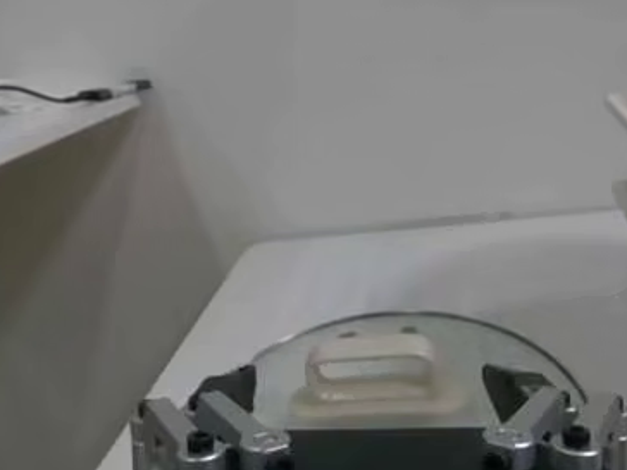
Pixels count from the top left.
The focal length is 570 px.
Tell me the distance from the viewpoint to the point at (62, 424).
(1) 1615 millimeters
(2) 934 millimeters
2
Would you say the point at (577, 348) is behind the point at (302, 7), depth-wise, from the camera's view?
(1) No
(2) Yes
1
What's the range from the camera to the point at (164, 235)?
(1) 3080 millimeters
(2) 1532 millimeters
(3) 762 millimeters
3
